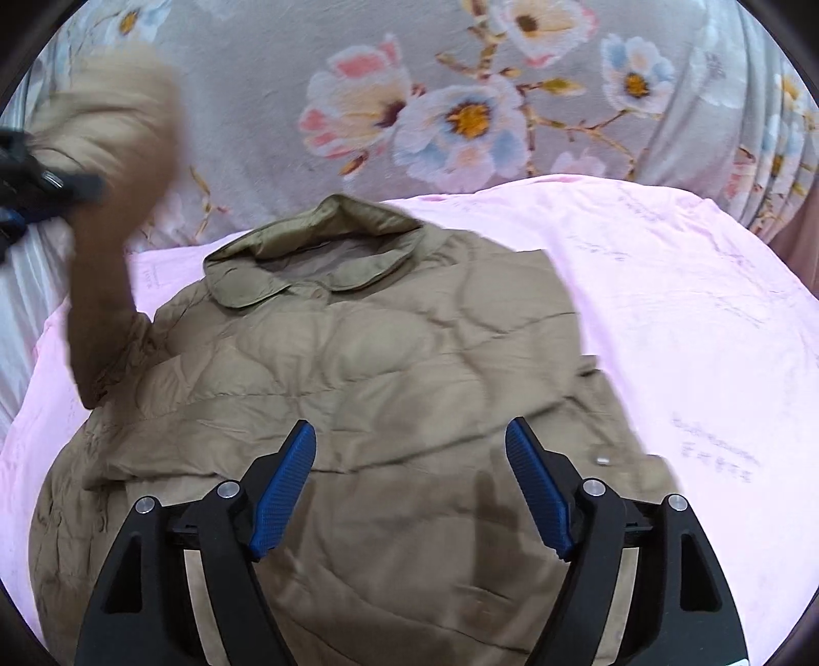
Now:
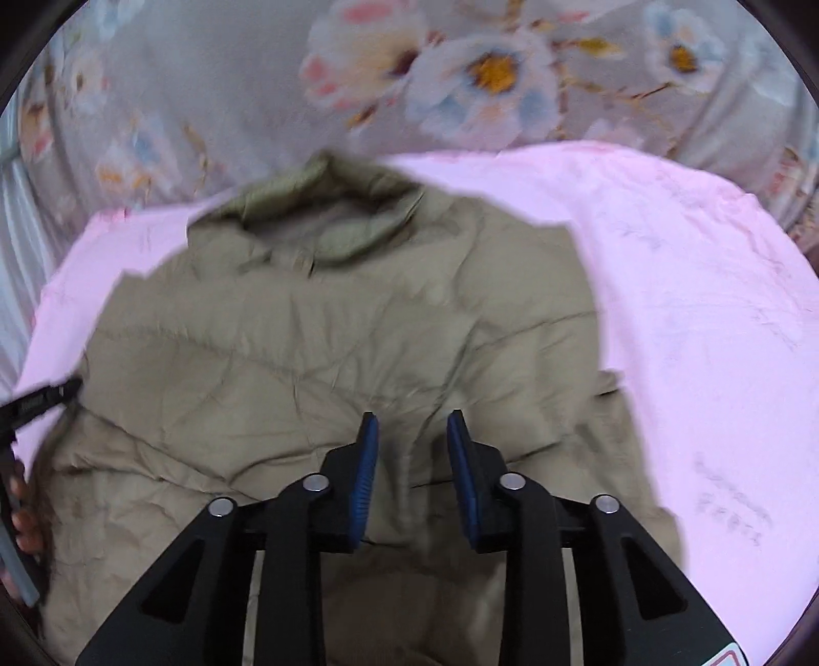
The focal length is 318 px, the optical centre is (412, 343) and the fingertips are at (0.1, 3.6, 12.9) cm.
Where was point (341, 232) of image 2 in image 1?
[355, 265]
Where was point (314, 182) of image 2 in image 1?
[326, 221]
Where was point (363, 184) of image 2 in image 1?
[372, 222]
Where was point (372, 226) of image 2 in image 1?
[382, 259]
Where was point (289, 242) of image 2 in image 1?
[303, 276]
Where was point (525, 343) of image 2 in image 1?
[520, 338]
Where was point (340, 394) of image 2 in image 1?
[365, 392]
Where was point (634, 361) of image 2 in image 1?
[608, 348]
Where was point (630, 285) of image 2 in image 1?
[600, 292]
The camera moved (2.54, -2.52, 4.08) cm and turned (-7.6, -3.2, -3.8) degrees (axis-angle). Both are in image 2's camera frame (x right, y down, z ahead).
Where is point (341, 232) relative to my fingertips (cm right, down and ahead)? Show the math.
In image 1: (355, 265)
Lens distortion: small
Corrected for the turn = (355, 265) rotated by (7.6, 3.2, 3.8) degrees = (378, 216)
Parallax in x = 378 - 341 = 37 px
Pixels from centre = 378 - 412 = -34 px
Depth = (focal length * move right - pixels from centre * move ahead) / parallax = (318 * 2.54 - (-34) * 4.08) / 37 = (807.72 - (-138.72)) / 37 = 946.44 / 37 = 25.6 cm
Right of the camera ≈ -6.0 cm
Down from the camera ≈ -9.5 cm
Offset = (right, down, depth) - fingertips = (-6.0, -9.5, 25.6) - (0.1, 3.6, 12.9) = (-6.1, -13.1, 12.7) cm
Is that point where the fingertips would close? no
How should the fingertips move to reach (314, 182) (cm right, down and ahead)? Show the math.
In image 1: (326, 221)
Lens distortion: too large to triangulate
Depth ≈ 25.9 cm
Right of the camera ≈ -9.2 cm
Down from the camera ≈ -15.0 cm
Offset = (right, down, depth) - fingertips = (-9.2, -15.0, 25.9) - (0.1, 3.6, 12.9) = (-9.3, -18.6, 13.0) cm
Is that point where the fingertips would close? no
